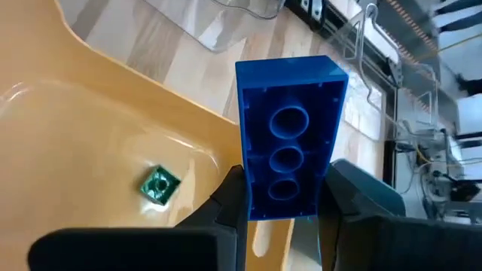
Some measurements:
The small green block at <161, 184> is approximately 3.1cm in width.
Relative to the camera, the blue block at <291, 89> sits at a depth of 7.3cm.
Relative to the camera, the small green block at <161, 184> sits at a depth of 26.4cm.
